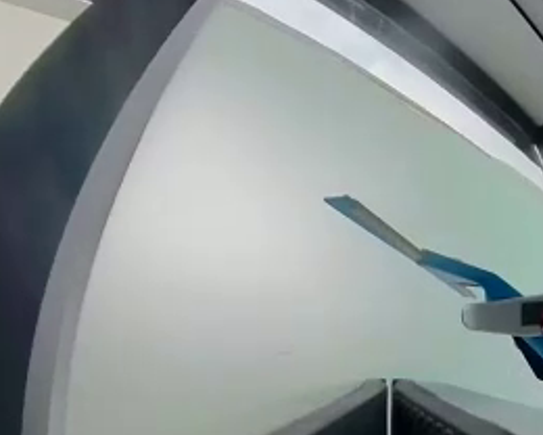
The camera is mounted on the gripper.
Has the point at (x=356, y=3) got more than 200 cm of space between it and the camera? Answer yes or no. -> No.
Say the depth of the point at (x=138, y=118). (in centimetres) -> The camera is 36.3 cm from the point at (x=138, y=118).
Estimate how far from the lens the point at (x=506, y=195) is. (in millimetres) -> Depth: 788 mm.
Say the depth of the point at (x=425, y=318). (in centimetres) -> 43.6 cm from the camera.
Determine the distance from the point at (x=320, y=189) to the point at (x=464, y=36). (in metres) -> Somewhere around 1.142 m.
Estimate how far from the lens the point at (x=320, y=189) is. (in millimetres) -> Its depth is about 479 mm.
